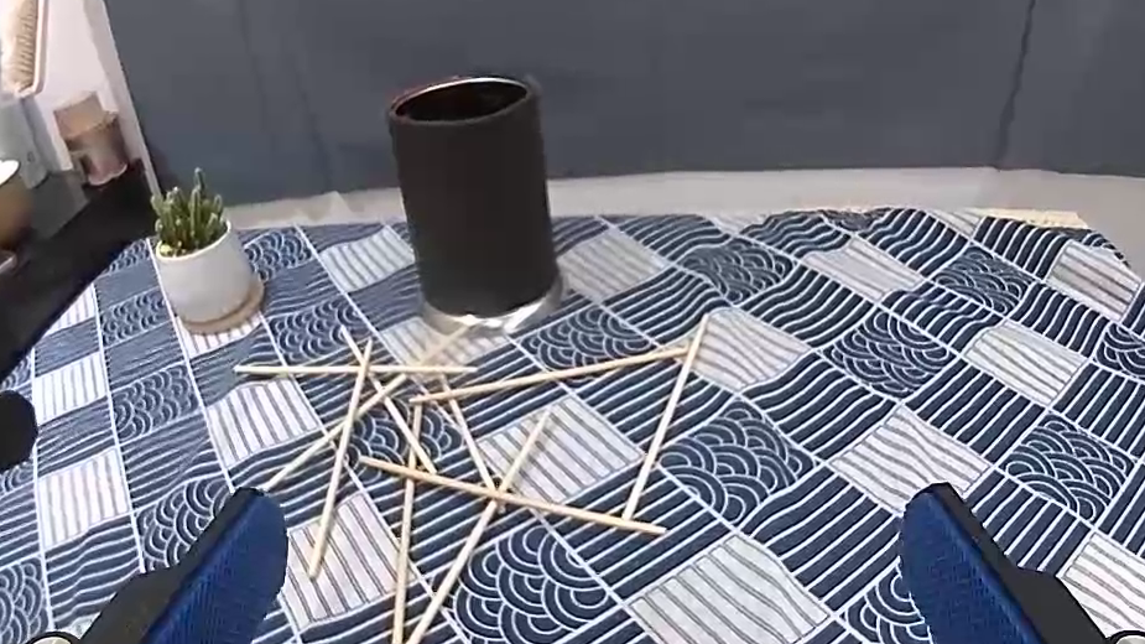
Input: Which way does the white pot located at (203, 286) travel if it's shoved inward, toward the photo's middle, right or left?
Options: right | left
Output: right
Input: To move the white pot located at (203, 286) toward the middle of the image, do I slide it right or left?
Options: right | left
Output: right
